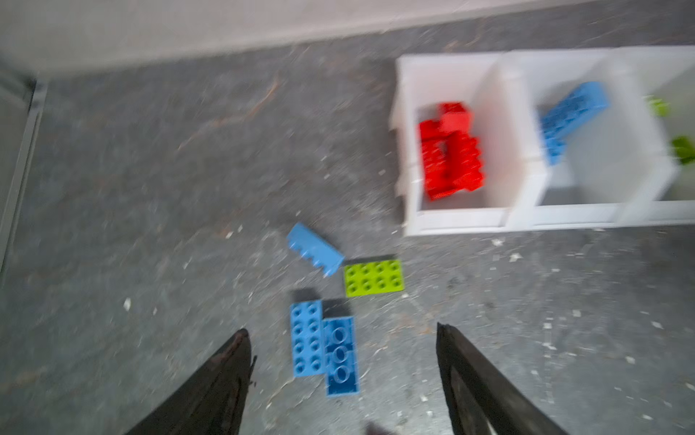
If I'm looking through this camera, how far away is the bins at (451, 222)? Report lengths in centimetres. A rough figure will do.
about 26 cm
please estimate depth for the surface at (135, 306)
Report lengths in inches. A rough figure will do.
about 11 in
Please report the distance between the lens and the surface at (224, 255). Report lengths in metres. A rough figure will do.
about 0.29 m
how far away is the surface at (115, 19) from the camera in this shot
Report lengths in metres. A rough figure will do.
about 0.34 m
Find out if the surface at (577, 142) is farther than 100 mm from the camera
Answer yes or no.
yes
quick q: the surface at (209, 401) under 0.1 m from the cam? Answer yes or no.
yes
